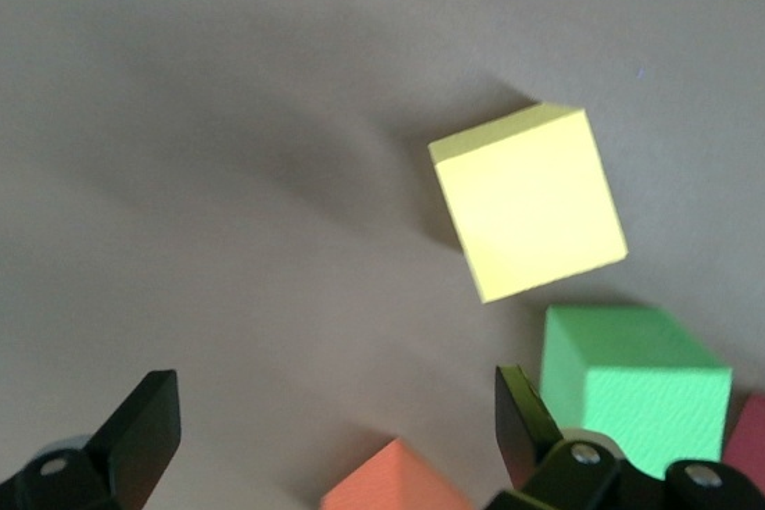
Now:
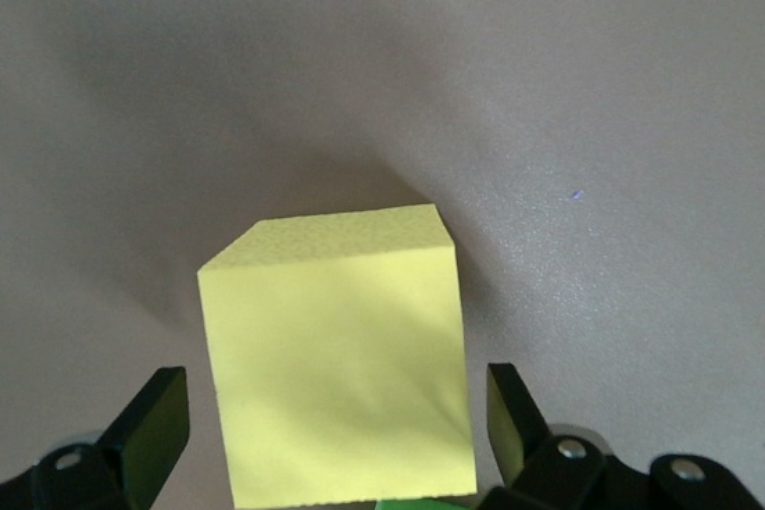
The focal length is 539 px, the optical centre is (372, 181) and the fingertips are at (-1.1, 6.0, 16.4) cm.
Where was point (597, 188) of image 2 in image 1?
[655, 66]
